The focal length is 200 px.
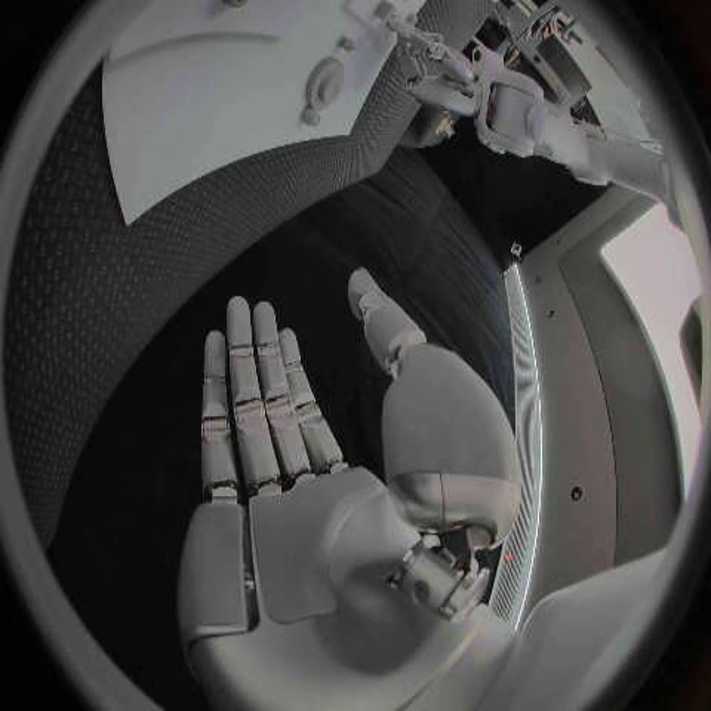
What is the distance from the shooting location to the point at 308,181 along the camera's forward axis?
342mm

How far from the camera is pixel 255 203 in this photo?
25.3 cm

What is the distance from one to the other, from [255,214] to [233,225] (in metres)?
0.046

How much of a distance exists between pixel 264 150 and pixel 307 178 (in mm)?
161

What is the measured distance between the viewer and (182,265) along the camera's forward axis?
0.633 feet

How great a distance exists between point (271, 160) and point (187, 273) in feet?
0.556

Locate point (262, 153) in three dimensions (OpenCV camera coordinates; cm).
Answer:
(-11.1, -20.5, 19.1)

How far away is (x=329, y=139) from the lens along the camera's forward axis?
285 millimetres

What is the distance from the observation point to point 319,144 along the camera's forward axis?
27.3 cm

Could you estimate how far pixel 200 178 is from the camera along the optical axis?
5.51 inches

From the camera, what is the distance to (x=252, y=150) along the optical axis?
0.172 metres

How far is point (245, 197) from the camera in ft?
0.735

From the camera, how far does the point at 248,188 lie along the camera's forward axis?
0.216 metres

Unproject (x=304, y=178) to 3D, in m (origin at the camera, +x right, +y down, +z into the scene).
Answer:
(-0.087, -0.269, 0.320)

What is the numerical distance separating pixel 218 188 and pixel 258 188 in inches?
3.01

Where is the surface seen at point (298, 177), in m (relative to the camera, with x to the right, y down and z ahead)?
(-0.094, -0.258, 0.302)
